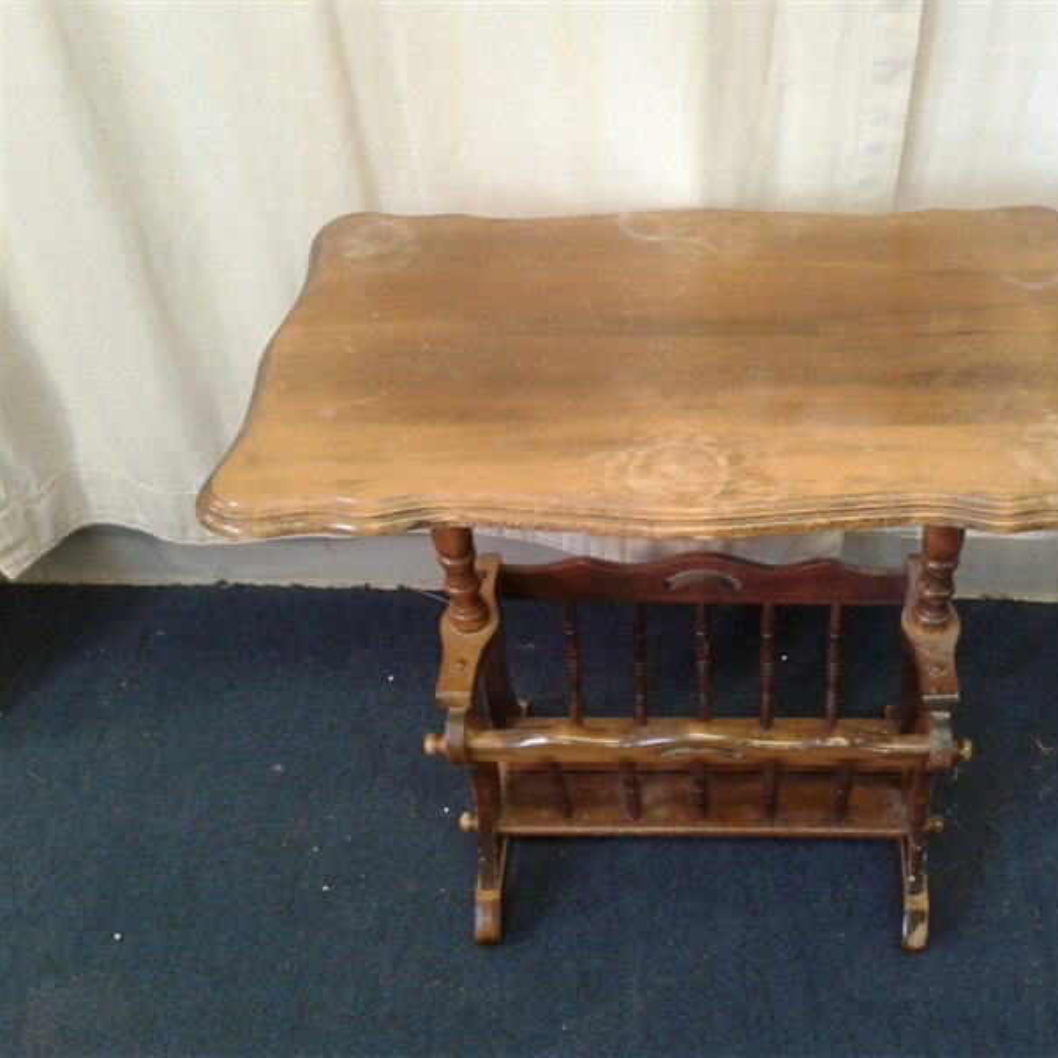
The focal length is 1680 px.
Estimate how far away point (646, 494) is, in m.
0.963
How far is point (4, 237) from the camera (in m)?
1.253
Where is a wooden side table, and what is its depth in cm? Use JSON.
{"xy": [692, 455], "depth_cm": 98.6}
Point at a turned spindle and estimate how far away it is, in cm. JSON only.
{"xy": [702, 704], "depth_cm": 127.5}
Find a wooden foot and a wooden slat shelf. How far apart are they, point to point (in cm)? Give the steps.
Wooden foot: pixel (914, 905), depth ≈ 123.8 cm
Wooden slat shelf: pixel (723, 808), depth ≈ 128.3 cm
Offset across the image ≈ 15.4 cm
Depth offset = 128.3 - 123.8 = 4.5 cm
Total distance = √(offset across the image² + depth offset²) = √(15.4² + 4.5²) = 16.0 cm
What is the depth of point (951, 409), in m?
1.010
